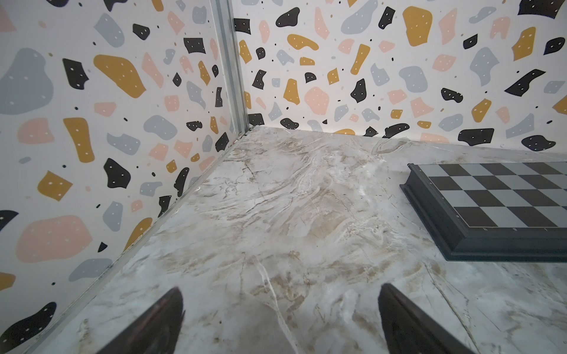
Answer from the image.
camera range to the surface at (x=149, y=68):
30.1 centimeters
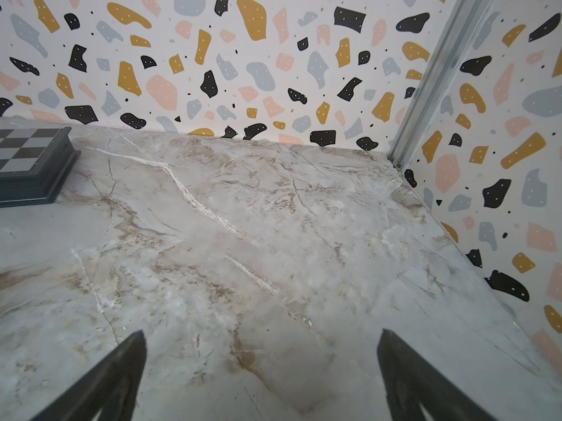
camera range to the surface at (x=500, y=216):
35.1 centimeters
